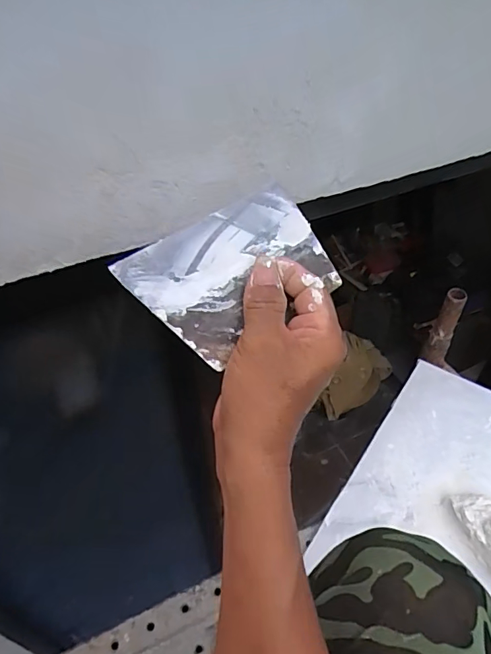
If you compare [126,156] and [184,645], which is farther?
[184,645]

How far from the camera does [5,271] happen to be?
22.27 inches

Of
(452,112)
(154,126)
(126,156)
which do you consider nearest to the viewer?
(154,126)

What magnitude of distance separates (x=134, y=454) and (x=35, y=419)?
1.199ft

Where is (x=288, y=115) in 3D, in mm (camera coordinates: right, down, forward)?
(49, -242, 535)

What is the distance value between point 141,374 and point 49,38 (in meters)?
1.114

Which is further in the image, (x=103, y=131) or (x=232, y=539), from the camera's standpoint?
(x=103, y=131)

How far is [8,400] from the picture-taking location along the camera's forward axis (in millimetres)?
1518

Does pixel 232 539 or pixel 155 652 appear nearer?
pixel 232 539

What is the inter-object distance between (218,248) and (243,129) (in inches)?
10.46

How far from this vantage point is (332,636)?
1.018ft

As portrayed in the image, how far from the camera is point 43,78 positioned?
1.384 feet

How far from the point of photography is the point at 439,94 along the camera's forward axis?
67.5 cm

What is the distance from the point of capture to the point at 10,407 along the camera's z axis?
1.549m

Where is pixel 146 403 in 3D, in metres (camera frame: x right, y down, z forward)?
(-0.306, 0.238, 1.451)

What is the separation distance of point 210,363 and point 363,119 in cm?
49.2

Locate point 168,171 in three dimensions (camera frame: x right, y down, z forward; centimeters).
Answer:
(-8.9, -18.0, 54.1)

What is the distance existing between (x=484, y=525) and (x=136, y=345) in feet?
3.149

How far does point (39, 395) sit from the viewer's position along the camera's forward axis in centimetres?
153.0

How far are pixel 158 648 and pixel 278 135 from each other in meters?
0.687

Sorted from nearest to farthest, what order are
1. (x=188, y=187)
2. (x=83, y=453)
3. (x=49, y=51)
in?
1. (x=49, y=51)
2. (x=188, y=187)
3. (x=83, y=453)

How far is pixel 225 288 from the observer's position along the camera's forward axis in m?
0.305

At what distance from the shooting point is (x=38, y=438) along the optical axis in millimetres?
1592
